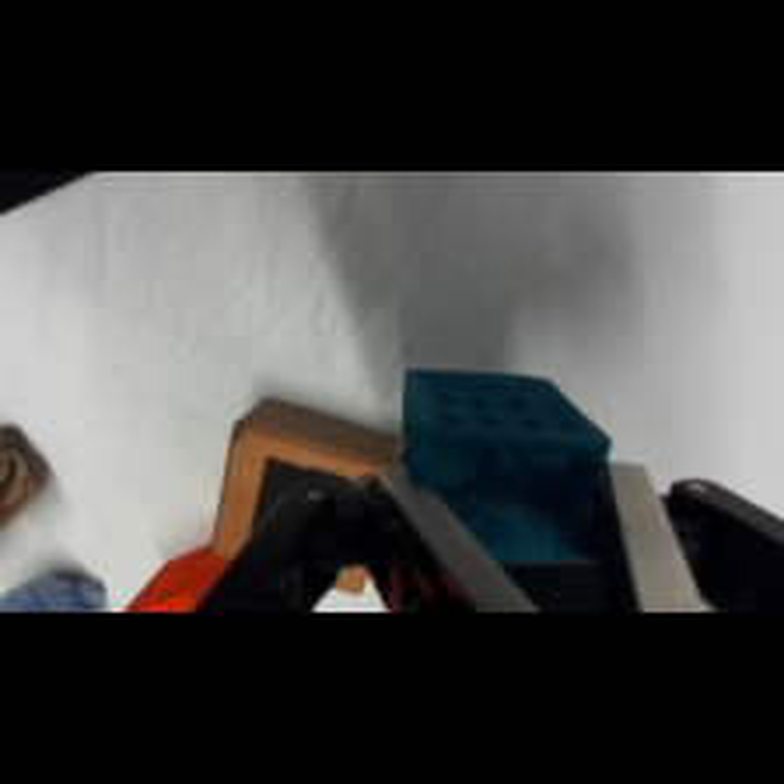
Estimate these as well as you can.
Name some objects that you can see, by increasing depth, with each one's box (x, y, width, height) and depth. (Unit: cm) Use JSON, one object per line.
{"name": "brown wooden box", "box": [214, 399, 188, 193], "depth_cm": 21.5}
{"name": "orange object", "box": [126, 546, 102, 66], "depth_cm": 24.4}
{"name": "brown patterned object", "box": [0, 427, 35, 101], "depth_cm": 25.2}

